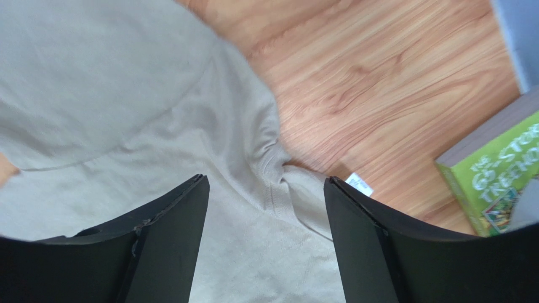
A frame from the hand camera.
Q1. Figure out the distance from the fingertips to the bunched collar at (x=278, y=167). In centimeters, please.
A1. 11.7

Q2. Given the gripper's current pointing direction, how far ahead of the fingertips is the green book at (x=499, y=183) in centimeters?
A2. 6.6

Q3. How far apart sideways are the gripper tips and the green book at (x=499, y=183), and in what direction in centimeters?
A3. 23.6 to the right

